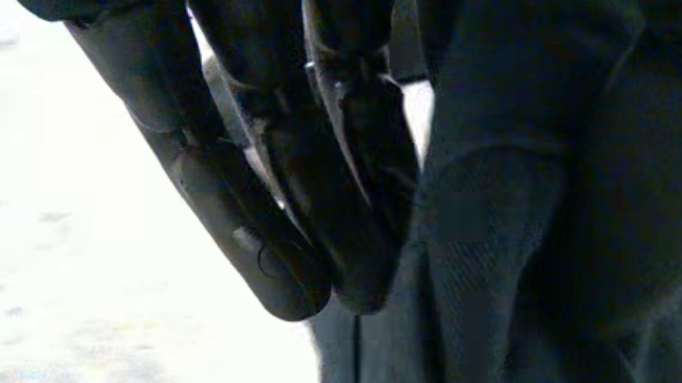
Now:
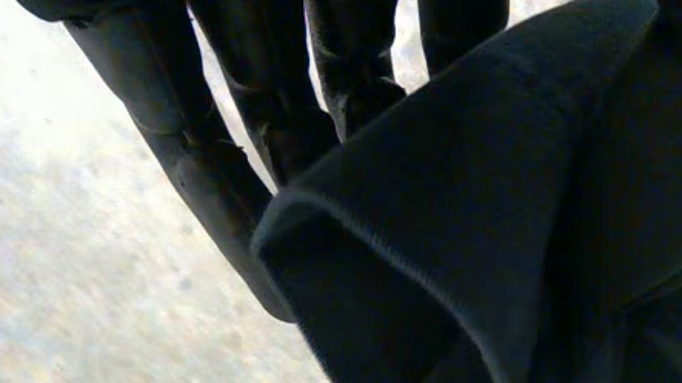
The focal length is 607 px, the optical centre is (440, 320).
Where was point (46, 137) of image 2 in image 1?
out of view
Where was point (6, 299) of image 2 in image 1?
out of view
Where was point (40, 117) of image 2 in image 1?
out of view
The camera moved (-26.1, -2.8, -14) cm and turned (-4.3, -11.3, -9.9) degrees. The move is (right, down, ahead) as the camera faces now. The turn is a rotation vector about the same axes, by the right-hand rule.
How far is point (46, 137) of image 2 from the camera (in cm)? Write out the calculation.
Match in image 1: out of view, so can't triangulate
Depth: about 63.7 cm
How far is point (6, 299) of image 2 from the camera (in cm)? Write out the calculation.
Match in image 1: out of view, so can't triangulate
Depth: about 62.8 cm
